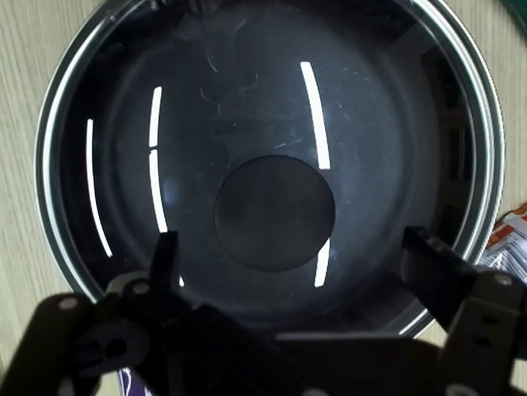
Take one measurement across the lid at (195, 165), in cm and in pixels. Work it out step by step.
True size ≈ 27.4 cm
Opposite edges: (38, 165), (475, 165)
Size in pixels = 475 - 38 = 437 px
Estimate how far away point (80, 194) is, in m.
0.288
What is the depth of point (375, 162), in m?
0.302
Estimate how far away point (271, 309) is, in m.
0.331
